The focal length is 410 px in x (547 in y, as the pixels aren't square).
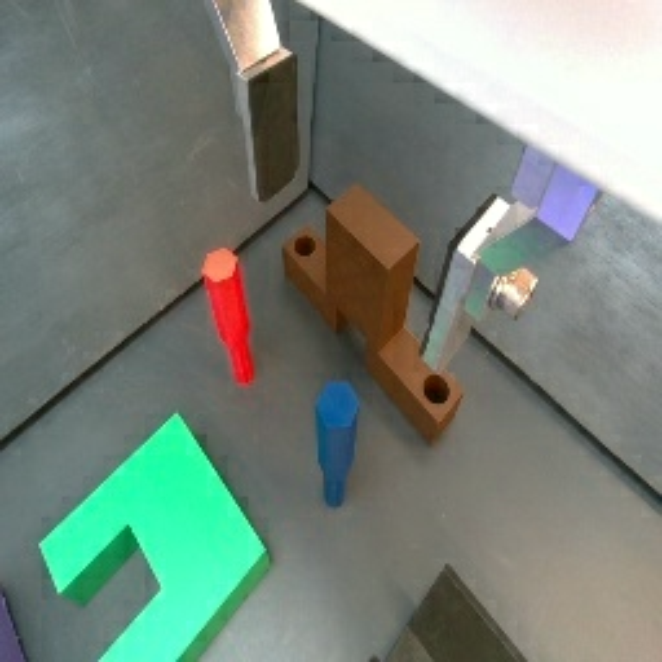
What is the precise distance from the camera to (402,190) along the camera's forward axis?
385 millimetres

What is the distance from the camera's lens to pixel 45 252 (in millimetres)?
310

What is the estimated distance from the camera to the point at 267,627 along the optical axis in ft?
0.831

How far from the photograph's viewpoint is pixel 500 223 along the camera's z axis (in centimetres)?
10.7

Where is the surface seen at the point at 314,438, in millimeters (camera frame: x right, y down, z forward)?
(-7, 60, 311)

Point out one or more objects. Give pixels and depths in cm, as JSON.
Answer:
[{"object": "blue peg", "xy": [337, 440], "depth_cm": 21.5}, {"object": "red peg", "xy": [228, 311], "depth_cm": 26.8}]

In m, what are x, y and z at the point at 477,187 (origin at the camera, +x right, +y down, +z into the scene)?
(0.132, -0.095, 0.347)

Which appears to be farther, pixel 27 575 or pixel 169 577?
pixel 27 575

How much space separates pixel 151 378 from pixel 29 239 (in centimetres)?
11.8

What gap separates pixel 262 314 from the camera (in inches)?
14.35

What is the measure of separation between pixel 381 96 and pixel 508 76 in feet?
1.179

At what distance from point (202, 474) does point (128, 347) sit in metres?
0.135

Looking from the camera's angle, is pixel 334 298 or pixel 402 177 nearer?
pixel 334 298

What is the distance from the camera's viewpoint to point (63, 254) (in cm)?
31.6

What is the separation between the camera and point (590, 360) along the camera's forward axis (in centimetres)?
30.5

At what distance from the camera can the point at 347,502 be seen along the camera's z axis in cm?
28.9

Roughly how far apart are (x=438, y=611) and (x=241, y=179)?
31.8 centimetres

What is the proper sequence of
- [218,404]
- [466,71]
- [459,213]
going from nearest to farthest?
[466,71], [218,404], [459,213]
